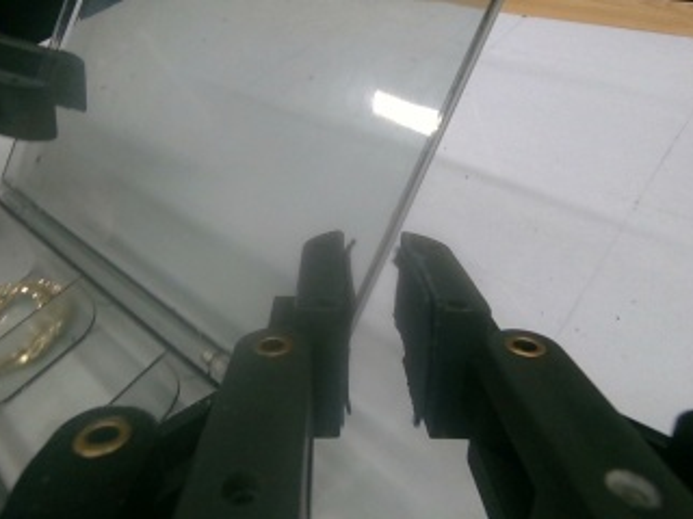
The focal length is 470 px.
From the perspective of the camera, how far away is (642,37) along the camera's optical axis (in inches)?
11.28

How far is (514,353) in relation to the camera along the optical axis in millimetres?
69

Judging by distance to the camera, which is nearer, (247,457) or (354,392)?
(247,457)

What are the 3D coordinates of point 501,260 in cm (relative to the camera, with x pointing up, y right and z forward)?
(0.0, 6.1, 18.8)

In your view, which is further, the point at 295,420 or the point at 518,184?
the point at 518,184

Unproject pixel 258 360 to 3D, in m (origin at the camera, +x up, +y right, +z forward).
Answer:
(-0.014, -0.012, 0.066)

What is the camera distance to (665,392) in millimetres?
145

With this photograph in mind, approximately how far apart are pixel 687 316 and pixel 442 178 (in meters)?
0.11

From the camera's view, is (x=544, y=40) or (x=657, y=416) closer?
(x=657, y=416)

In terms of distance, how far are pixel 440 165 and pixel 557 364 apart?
0.581 feet

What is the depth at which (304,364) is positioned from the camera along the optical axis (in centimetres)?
6.5

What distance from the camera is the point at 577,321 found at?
16.6 centimetres

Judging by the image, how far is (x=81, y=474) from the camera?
0.05m

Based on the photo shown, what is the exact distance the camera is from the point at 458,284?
3.25 inches

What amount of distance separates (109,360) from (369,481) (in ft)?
0.36

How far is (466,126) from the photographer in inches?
9.88

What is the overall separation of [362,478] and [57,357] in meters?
0.13

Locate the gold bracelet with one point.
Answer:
(3, 325)
